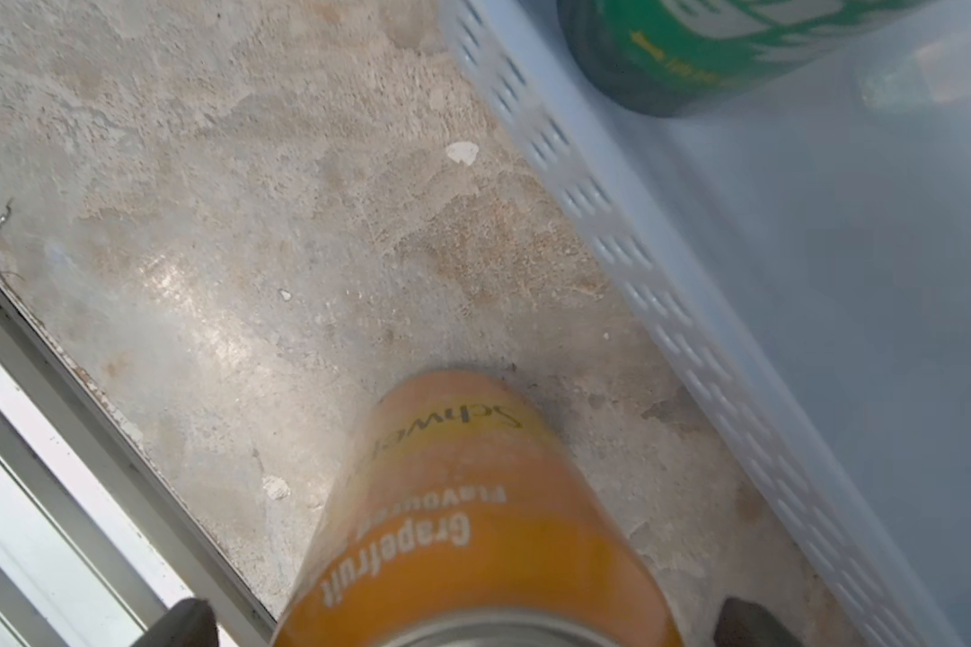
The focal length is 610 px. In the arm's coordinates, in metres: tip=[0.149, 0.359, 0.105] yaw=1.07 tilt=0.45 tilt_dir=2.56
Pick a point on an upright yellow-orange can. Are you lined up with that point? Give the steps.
Upright yellow-orange can: pixel (469, 532)
Where the gripper would land: (469, 625)
Offset right in the image ≈ -0.001 m
Offset up in the image ≈ 0.018 m
Image right, in the arm's axes = (cos(yaw), sin(yaw)) = (cos(1.07), sin(1.07)) = (0.480, 0.877)
Image up, in the arm's axes = (-sin(yaw), cos(yaw)) = (-0.877, 0.480)
Move = offset right × image right + offset up × image up = -0.001 × (0.480, 0.877) + 0.018 × (-0.877, 0.480) = (-0.016, 0.008) m
Target = tip + move = (0.149, 0.359) + (-0.016, 0.008) = (0.133, 0.367) m
Length of the move = √((-0.016)² + 0.008²) = 0.018 m
Lined up (within 0.02 m)? 0.018 < 0.02, so yes
